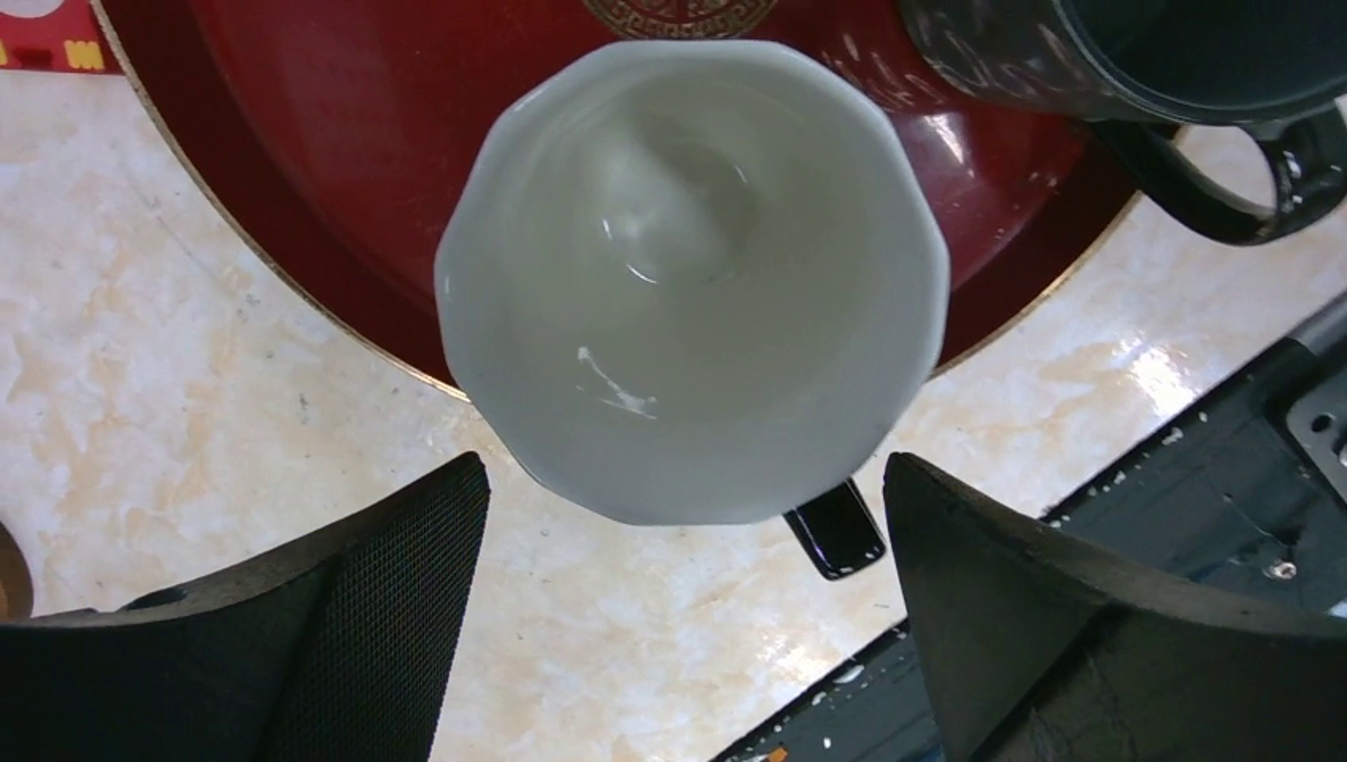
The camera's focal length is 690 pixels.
The real width of the white cup is roughly 3.3 inches.
